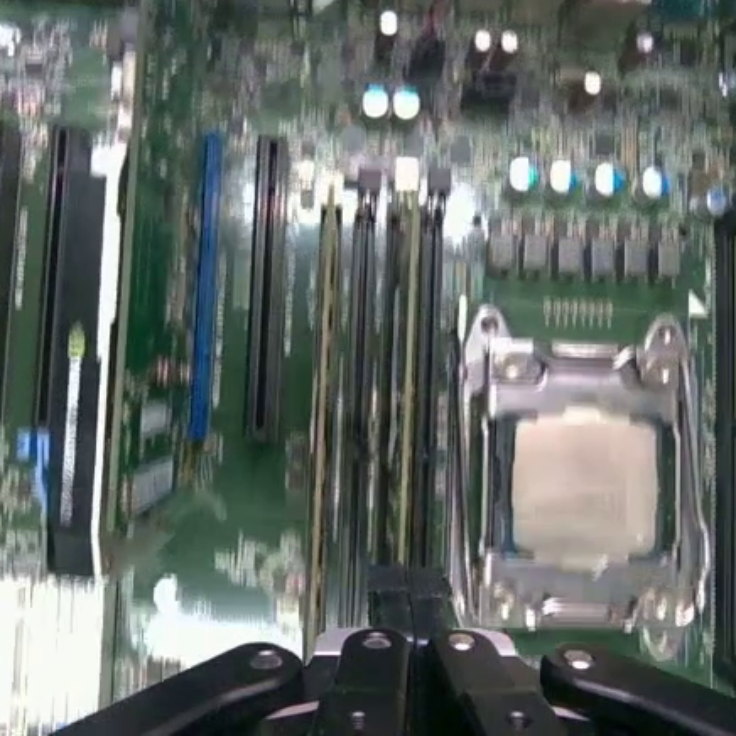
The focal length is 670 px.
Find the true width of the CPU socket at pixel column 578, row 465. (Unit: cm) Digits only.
8
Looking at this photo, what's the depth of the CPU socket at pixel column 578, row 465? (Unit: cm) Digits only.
20
